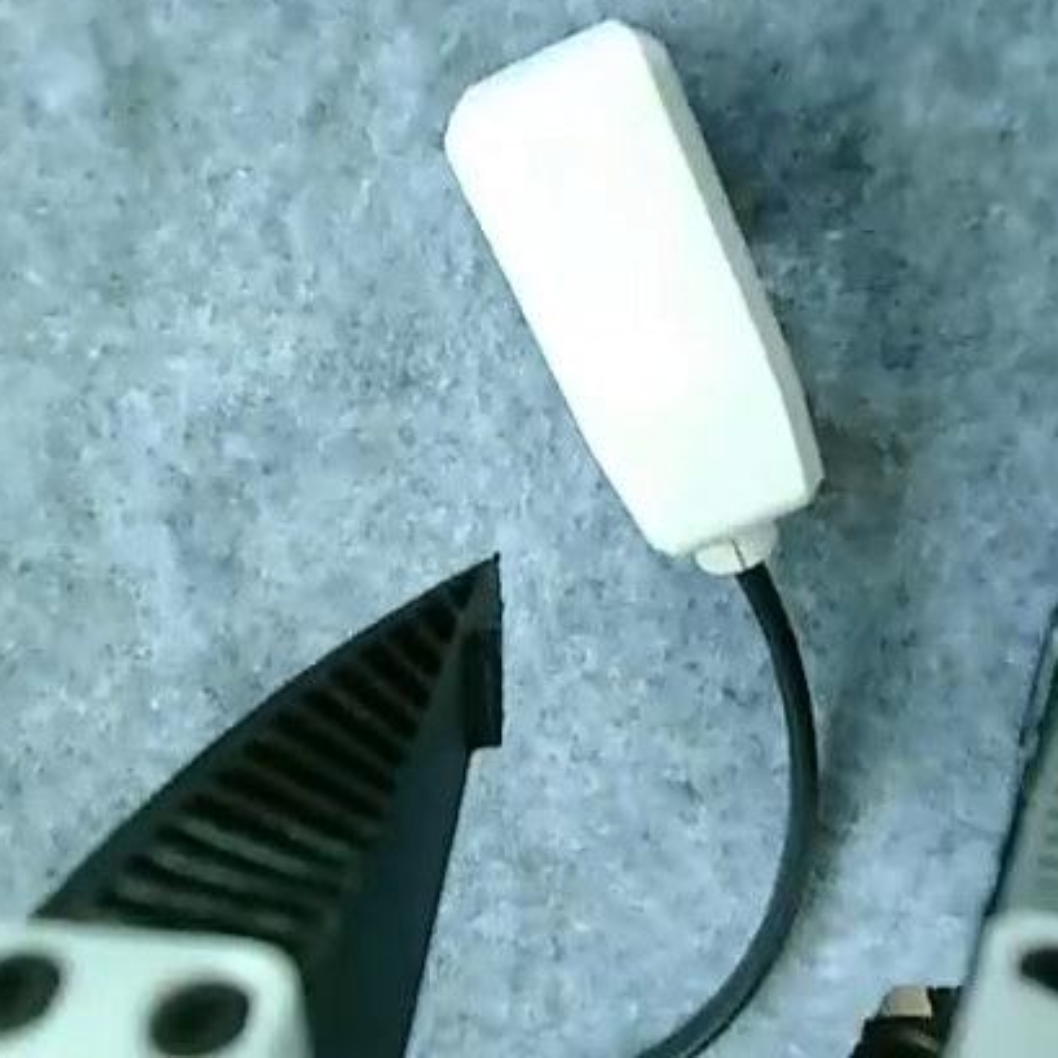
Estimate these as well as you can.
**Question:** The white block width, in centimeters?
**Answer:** 2.2

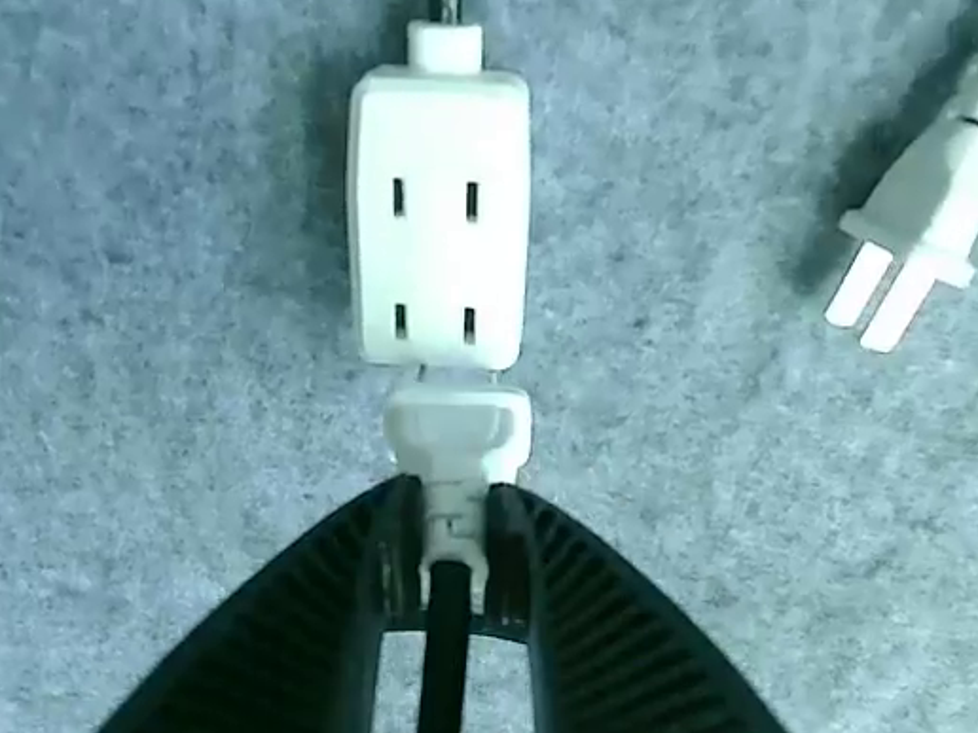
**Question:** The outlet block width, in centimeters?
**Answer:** 3.0

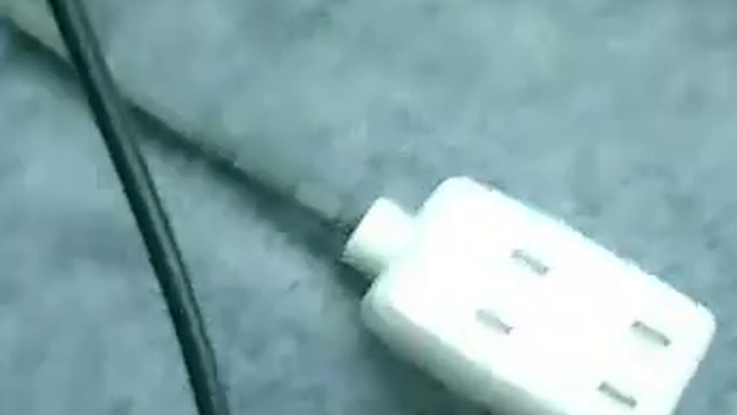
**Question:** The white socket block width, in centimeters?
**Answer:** 3.2

